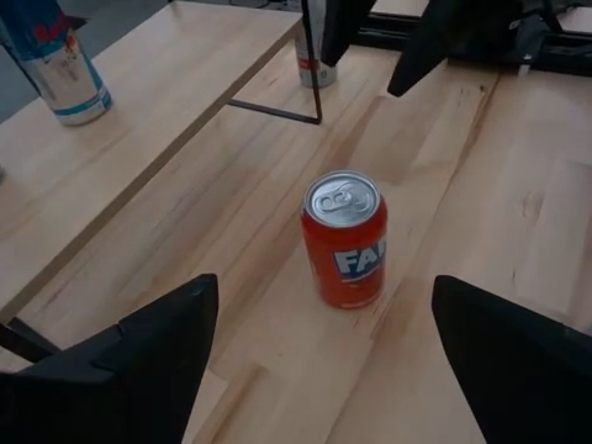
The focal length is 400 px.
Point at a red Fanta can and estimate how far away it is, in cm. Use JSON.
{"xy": [344, 241], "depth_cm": 28.0}
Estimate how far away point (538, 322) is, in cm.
7.5
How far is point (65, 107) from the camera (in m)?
0.345
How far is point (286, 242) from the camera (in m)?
0.426
